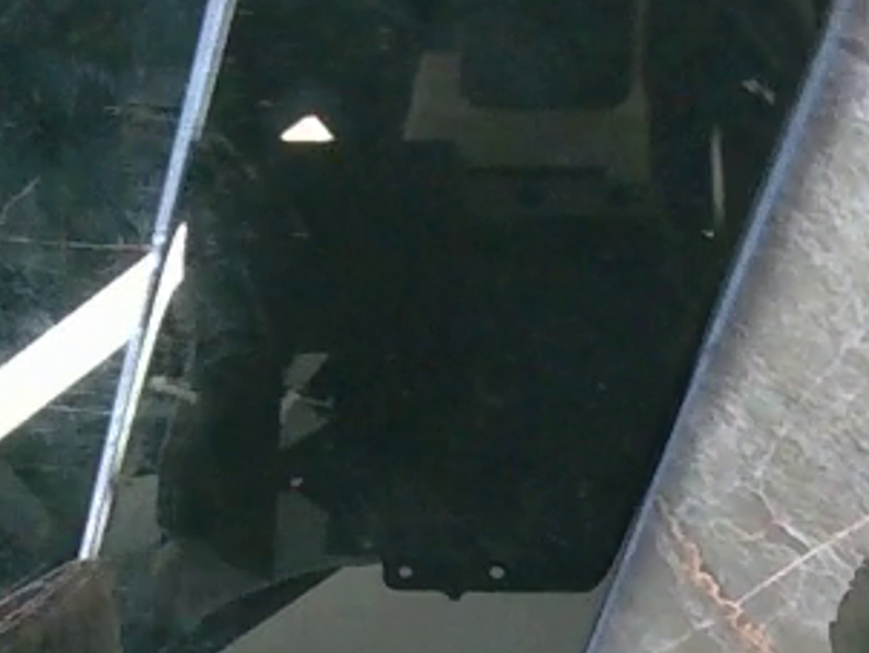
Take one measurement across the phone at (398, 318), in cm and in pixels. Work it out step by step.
Real size: about 7.3 cm
Endpoints: (152, 238), (681, 410)
Size in pixels = sqrt((681 - 152)^2 + (410 - 238)^2) = 556 px
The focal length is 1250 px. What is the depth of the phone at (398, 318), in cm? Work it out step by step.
Depth = focal length * real size / size in pixels = 1250 * 7.3 / 556 = 16.4 cm
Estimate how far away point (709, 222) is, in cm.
15.6
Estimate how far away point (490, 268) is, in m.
0.159
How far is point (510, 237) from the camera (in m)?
0.158
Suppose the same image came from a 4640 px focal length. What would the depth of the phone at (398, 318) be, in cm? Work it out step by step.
Depth = focal length * real size / size in pixels = 4640 * 7.3 / 556 = 60.9 cm
